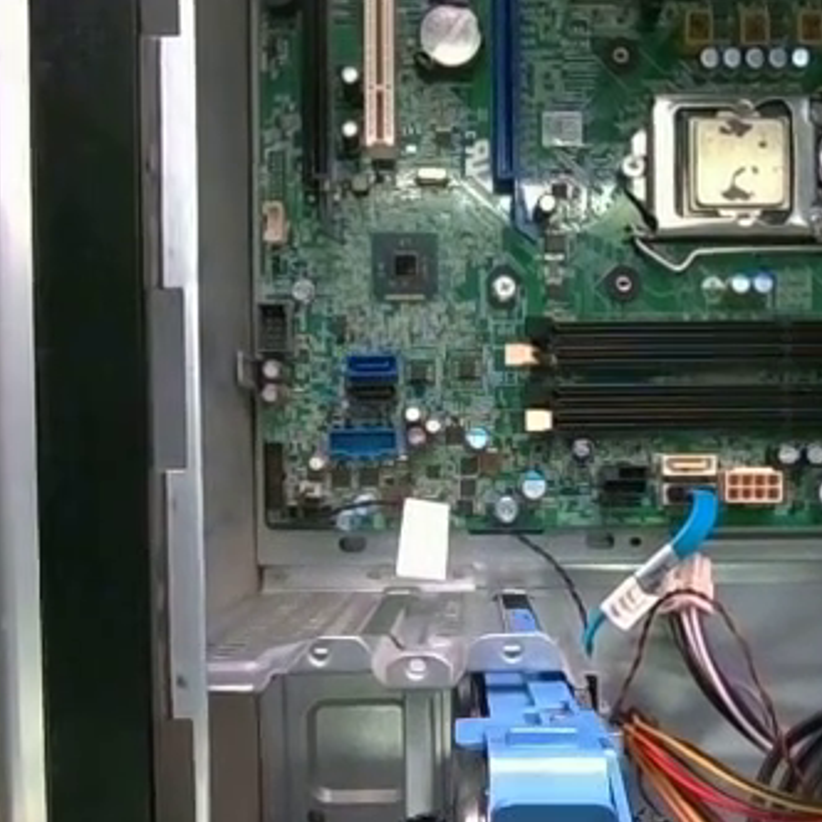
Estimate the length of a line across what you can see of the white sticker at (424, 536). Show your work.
Real span ≈ 2.2 cm
Endpoints: (421, 577), (427, 500)
Span in the image = √((427 - 421)² + (577 - 500)²) = 77 px
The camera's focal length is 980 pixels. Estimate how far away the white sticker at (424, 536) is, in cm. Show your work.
Depth = focal length · real span / span in the image = 980 · 2.2 / 77 = 28.0 cm
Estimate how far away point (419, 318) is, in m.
0.32
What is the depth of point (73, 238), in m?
0.17
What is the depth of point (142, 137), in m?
0.17
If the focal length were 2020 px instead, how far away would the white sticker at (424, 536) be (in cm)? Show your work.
Depth = focal length · real span / span in the image = 2020 · 2.2 / 77 = 57.7 cm
